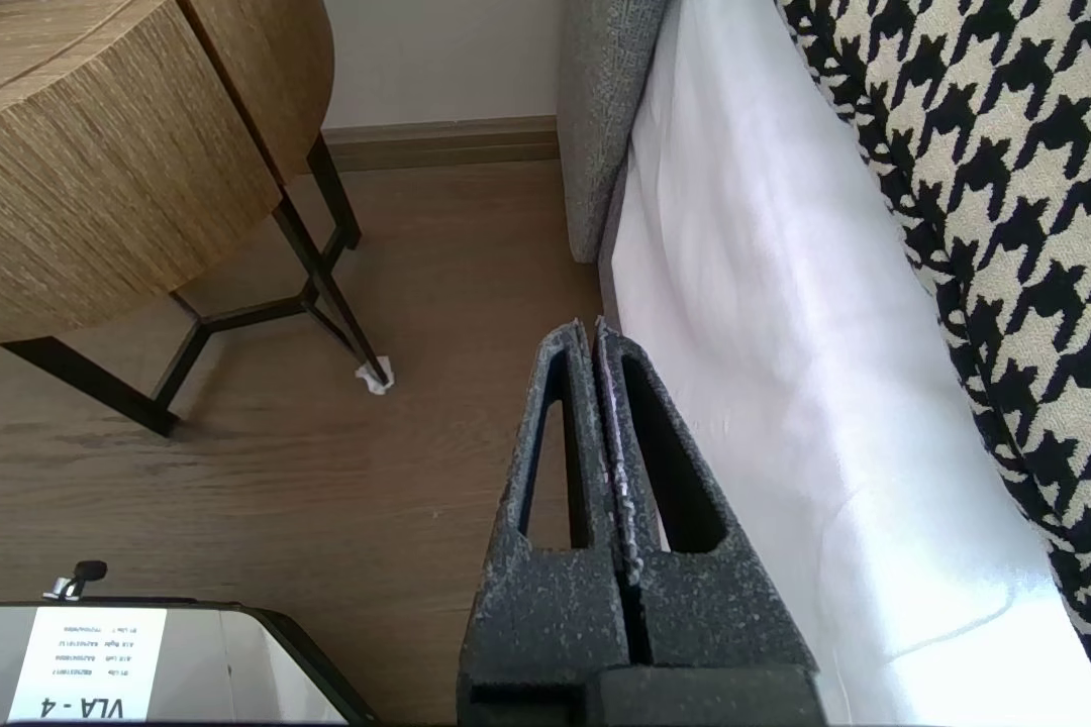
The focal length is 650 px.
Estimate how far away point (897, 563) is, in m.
0.225
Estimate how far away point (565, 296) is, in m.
0.933
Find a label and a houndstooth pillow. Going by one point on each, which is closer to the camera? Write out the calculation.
Label: pixel (87, 678), depth ~ 48.6 cm
Houndstooth pillow: pixel (998, 94), depth ~ 19.2 cm
Comparison: 19.2 < 48.6
Closer to the camera: houndstooth pillow
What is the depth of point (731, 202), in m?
0.314
